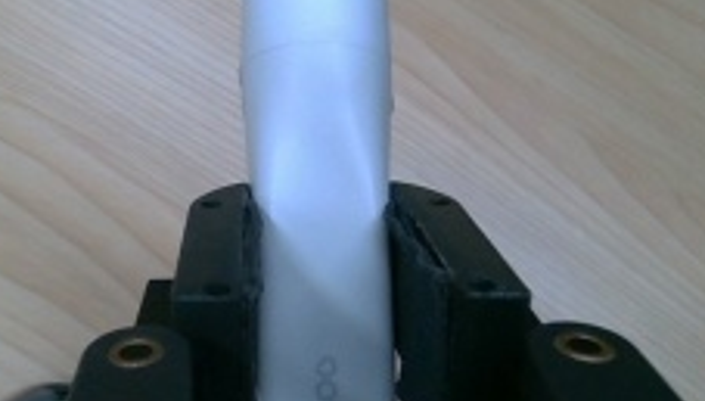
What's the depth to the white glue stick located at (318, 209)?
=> Around 8.6 cm
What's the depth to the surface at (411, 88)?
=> Around 22.2 cm
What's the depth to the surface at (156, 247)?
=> Around 18.8 cm
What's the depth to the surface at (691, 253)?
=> Around 22.0 cm
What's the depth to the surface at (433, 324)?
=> Around 7.5 cm
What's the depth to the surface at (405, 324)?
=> Around 8.5 cm
